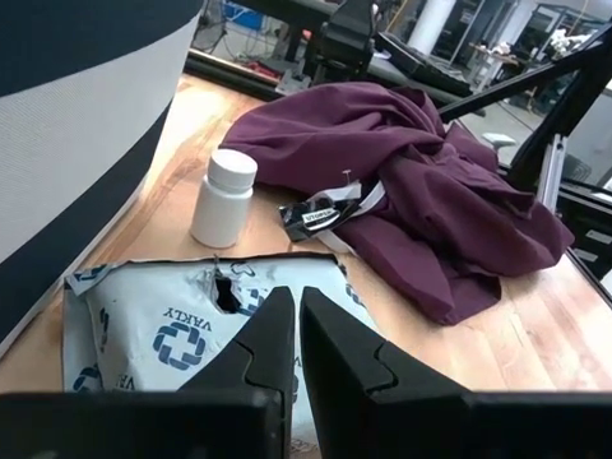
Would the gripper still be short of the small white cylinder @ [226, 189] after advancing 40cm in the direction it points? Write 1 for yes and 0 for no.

0

